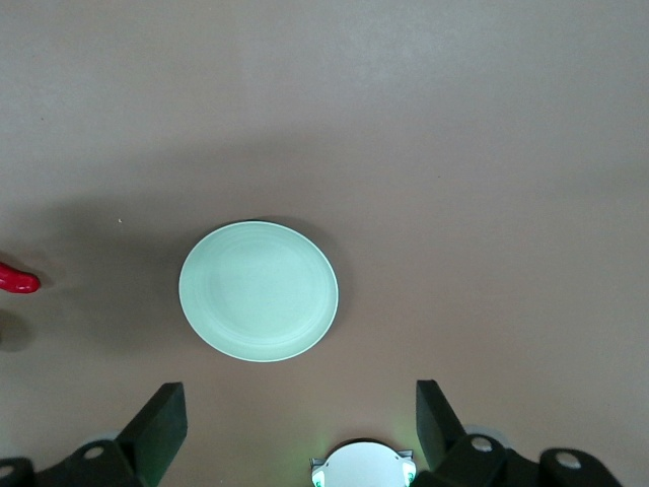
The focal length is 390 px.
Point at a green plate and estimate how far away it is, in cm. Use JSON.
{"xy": [258, 288], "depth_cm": 57.0}
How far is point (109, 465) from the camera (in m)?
0.098
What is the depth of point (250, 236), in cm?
54.0
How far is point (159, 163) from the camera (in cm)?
51.2
